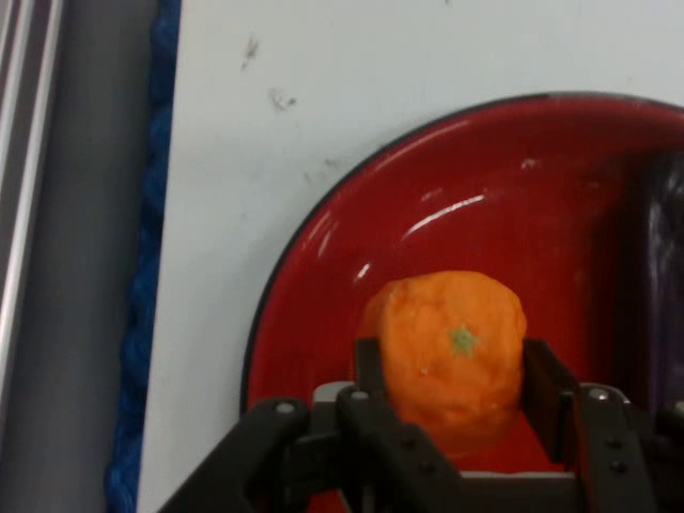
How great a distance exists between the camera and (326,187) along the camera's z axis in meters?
0.312

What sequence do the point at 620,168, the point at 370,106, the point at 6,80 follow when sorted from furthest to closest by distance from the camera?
the point at 6,80, the point at 370,106, the point at 620,168

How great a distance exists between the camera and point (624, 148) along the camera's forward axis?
0.874 ft

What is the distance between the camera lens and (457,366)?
0.548 ft

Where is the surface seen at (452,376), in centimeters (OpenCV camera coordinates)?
(2.8, 3.1, 16.6)

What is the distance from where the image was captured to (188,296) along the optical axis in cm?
30.6

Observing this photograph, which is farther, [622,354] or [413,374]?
[622,354]

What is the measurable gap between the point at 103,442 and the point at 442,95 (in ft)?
1.406

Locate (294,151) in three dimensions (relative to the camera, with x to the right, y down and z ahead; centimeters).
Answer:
(-2.4, -5.2, 32.2)

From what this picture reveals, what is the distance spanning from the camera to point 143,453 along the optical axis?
0.286 meters

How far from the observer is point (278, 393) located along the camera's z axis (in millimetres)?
259

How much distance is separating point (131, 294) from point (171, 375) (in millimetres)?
295

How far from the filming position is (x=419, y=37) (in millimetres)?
332

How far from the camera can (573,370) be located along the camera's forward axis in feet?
0.866

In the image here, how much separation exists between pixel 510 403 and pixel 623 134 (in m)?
0.148

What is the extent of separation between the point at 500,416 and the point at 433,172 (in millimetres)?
139

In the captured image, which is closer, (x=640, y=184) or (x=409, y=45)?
(x=640, y=184)

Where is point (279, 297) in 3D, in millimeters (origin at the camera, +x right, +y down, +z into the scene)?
(-25, 17, 259)

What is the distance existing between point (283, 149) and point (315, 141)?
17 mm

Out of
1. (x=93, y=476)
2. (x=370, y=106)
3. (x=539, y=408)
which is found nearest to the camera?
(x=539, y=408)

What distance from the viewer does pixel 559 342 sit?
269mm

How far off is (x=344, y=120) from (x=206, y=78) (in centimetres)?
8.1

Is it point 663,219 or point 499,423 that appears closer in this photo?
point 499,423
